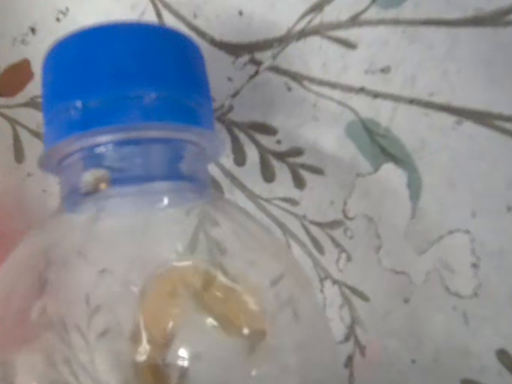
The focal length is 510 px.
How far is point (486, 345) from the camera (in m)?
0.100
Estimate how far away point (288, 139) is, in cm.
11.1
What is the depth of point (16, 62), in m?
0.127
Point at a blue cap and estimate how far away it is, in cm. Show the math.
Position in the image: (122, 72)
Edge pixels: (42, 89), (207, 73)
Size in the image = √((207 − 42)² + (89 − 73)²) = 166 px
True size ≈ 2.8 cm
Depth = focal length × true size ÷ size in the image = 510 × 2.8 ÷ 166 = 8.6 cm
